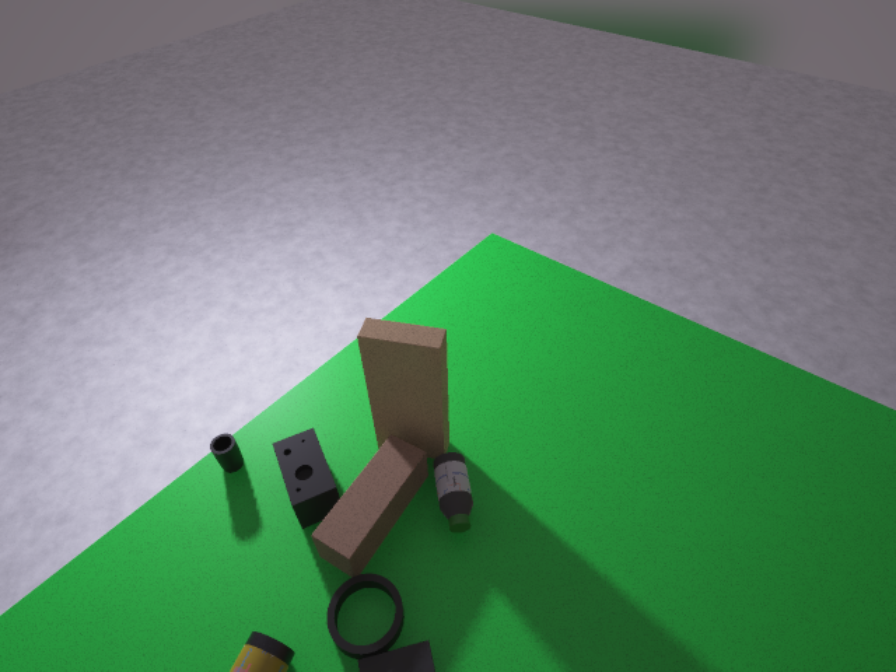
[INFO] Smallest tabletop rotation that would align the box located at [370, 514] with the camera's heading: 32°
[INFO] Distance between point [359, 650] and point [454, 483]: 23.7 centimeters
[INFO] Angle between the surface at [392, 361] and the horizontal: 90°
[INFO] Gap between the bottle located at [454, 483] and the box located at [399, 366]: 1.7 centimeters
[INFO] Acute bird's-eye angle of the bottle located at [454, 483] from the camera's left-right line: 82°
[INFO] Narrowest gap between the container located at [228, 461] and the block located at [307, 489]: 6.2 centimeters
